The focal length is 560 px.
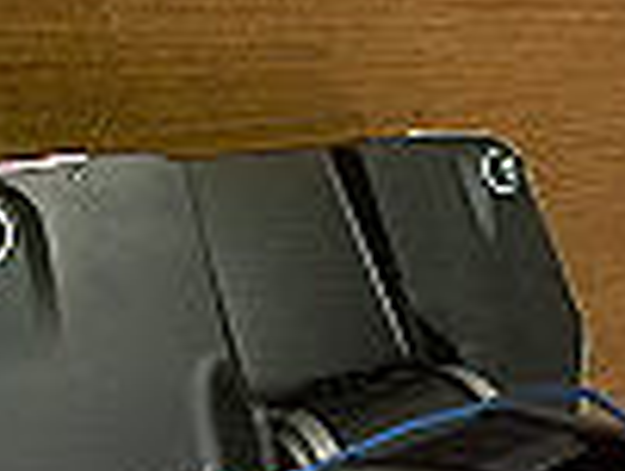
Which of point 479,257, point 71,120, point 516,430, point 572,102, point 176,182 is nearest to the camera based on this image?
point 516,430

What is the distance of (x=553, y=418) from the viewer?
1.191 ft

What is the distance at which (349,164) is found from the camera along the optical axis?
1.985 feet

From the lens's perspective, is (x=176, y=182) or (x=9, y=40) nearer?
(x=176, y=182)

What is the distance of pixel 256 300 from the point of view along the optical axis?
0.52 m

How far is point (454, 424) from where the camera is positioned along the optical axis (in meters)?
0.42

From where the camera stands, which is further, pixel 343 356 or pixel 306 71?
pixel 306 71

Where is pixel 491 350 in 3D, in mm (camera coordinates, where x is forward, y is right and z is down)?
(582, 184, 118)

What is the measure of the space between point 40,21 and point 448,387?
71.4 cm

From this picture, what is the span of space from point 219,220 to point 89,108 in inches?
13.76

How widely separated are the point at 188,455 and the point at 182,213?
19.9 cm

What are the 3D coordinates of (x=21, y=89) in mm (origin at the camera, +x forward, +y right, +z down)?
(743, -390, -195)

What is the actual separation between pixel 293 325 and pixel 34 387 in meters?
0.23

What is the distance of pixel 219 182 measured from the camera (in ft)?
1.84

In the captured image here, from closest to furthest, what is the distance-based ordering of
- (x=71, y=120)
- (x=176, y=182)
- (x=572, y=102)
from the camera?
(x=176, y=182), (x=71, y=120), (x=572, y=102)

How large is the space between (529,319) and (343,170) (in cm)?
26.1

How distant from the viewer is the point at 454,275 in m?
0.59

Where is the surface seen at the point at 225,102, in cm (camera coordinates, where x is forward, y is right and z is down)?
(82.8, -12.8, -19.6)

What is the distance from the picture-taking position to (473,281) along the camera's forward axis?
598 millimetres

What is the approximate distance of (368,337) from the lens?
54.9cm

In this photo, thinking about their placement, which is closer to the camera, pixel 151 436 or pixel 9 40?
pixel 151 436

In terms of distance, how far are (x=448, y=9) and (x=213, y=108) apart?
0.47 m

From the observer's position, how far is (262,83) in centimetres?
86.0
